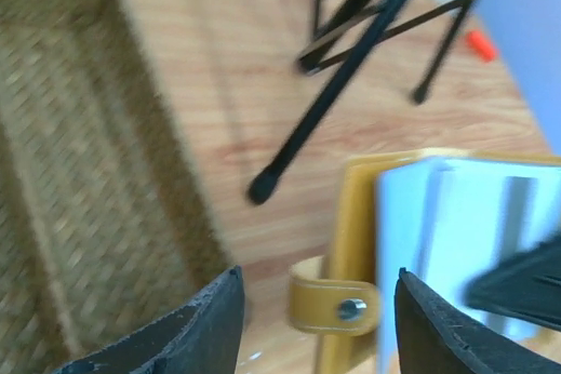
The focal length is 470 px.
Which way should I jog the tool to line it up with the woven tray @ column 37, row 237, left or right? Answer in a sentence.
For alignment with the woven tray, the direction of travel is left.
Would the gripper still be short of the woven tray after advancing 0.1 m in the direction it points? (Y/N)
N
